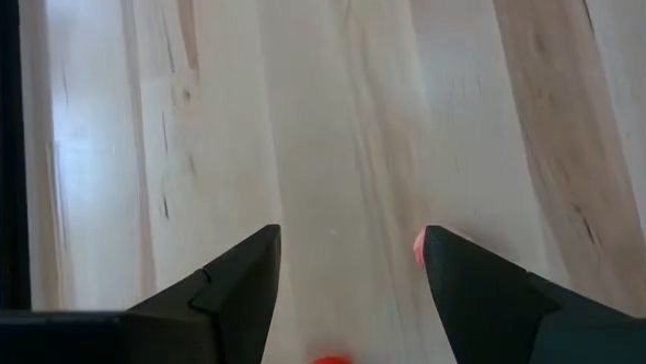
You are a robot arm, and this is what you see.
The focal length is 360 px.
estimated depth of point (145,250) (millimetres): 215
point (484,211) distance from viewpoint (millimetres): 176
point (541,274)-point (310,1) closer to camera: point (541,274)
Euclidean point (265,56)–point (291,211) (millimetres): 93
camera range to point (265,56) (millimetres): 210
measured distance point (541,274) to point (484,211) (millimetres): 40
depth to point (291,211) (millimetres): 198
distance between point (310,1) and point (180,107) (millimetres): 101
